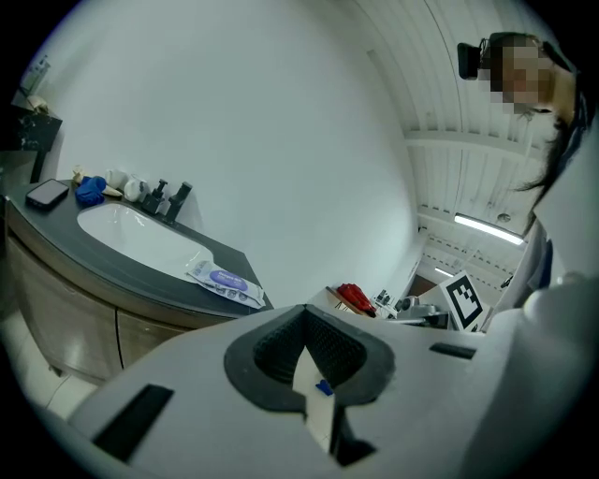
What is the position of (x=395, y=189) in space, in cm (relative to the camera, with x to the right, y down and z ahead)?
(112.1, -57.7, 142.9)

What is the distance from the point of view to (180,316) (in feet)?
0.720

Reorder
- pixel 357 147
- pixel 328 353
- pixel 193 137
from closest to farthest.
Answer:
pixel 328 353 → pixel 193 137 → pixel 357 147

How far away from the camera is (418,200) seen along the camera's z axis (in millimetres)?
2114

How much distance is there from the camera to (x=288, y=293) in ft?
3.381

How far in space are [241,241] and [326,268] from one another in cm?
73.8

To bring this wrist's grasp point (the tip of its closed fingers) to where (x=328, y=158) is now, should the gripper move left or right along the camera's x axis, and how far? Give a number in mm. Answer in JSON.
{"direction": "right", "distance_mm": 170}

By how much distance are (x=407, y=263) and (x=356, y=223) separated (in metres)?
2.500

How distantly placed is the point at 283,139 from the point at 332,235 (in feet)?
2.403

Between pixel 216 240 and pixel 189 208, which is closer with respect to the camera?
pixel 189 208

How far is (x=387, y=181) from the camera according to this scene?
127.5cm

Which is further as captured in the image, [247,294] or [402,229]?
[402,229]

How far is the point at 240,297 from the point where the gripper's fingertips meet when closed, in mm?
305

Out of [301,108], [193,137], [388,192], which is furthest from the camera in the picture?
[388,192]

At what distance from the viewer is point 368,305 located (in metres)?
1.131

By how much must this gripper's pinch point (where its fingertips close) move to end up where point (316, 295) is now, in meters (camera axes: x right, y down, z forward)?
(0.146, 0.467, 1.125)

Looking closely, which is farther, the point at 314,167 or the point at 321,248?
the point at 321,248

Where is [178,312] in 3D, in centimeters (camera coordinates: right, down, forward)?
(-24.7, 15.0, 21.5)

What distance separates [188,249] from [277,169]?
0.555 meters

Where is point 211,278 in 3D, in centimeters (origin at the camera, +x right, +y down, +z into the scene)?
(-23.4, 10.6, 33.3)

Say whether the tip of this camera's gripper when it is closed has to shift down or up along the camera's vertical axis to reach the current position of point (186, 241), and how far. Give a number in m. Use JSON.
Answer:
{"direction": "up", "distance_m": 0.040}

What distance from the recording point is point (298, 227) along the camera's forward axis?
0.875m

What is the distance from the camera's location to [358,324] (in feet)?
0.244

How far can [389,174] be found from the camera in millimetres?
1268

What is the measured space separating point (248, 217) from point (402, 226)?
7.306ft

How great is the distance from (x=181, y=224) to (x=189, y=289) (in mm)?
407

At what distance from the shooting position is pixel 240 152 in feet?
1.821
